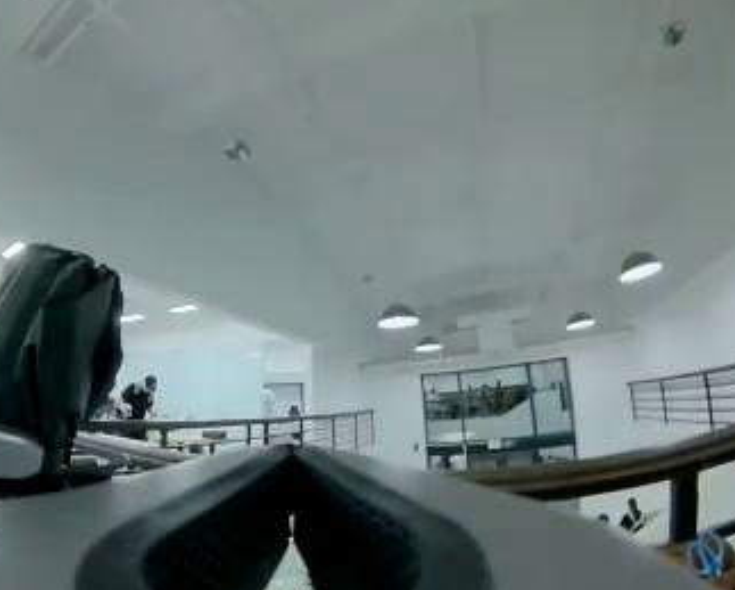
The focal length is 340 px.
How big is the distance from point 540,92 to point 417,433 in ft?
21.58

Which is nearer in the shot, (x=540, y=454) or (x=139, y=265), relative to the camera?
(x=139, y=265)

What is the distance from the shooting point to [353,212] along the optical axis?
4.43 meters

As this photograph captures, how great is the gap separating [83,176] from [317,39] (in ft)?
6.96

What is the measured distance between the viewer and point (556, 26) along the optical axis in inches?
87.82

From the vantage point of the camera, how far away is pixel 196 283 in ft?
10.39

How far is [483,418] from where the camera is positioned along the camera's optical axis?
7.60 m

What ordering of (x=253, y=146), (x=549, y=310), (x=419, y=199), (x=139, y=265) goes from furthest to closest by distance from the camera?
(x=549, y=310)
(x=419, y=199)
(x=253, y=146)
(x=139, y=265)

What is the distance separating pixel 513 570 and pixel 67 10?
2918 millimetres

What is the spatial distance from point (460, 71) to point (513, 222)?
2619 mm

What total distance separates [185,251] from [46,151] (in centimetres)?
154.7

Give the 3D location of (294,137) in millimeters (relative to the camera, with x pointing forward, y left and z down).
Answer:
(3170, 688, -1575)

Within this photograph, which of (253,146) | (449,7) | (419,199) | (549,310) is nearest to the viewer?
(449,7)

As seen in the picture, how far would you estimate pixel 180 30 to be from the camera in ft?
6.11

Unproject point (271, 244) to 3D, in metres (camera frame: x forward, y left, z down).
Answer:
(4.218, 1.207, -0.640)

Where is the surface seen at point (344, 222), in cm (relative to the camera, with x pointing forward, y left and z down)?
(461.4, 29.4, -99.1)

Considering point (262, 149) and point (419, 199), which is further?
point (419, 199)

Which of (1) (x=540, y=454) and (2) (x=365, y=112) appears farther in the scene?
(1) (x=540, y=454)

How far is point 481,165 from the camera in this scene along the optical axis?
379.1 cm

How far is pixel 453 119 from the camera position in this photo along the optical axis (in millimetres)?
3169

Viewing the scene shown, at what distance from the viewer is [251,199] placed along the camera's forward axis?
3.83 meters

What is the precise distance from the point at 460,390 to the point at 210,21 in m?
7.85

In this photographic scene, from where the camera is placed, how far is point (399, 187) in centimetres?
407.8
